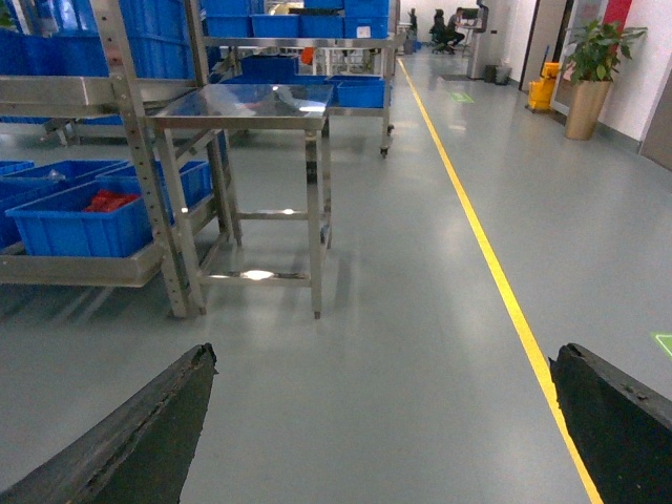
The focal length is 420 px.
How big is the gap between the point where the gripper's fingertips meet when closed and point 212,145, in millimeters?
1946

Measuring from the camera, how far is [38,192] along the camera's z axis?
1.615 meters

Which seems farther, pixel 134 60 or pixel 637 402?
pixel 134 60

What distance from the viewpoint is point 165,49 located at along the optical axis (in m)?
1.590

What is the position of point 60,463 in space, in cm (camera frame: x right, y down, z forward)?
(-4.3, 3.1, 6.3)

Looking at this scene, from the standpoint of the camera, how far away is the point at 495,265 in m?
2.040

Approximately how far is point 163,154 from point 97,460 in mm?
1417

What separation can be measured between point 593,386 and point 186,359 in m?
0.086

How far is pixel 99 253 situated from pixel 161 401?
1.498 m

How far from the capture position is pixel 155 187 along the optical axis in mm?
1362

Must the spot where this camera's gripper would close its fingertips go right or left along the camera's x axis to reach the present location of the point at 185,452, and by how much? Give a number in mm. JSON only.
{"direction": "left", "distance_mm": 41}

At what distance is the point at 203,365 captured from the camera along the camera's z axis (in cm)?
9.1

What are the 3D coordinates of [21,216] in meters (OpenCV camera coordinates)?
(-1.011, -0.139, 1.323)

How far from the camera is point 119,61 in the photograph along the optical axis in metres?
1.148

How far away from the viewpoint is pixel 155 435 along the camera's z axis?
0.238 ft

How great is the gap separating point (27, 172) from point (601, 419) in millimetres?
2418

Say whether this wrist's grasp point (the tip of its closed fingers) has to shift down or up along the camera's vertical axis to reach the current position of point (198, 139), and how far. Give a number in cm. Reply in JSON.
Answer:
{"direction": "up", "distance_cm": 48.1}

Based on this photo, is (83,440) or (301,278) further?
(301,278)

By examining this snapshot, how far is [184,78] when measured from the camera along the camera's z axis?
1761 millimetres

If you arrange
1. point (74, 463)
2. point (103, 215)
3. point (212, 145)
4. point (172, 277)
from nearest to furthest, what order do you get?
point (74, 463) → point (103, 215) → point (172, 277) → point (212, 145)

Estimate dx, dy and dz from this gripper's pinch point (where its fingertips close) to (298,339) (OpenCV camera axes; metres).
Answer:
(-0.174, 0.270, 1.469)

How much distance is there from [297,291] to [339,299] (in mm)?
193

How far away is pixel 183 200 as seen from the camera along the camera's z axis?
1.438 meters

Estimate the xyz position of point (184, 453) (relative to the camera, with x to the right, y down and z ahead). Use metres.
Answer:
(-0.032, 0.039, 0.085)

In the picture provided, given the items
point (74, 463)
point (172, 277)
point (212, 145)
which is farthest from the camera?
point (212, 145)

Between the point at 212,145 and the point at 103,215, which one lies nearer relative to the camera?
the point at 103,215

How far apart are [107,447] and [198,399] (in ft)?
0.081
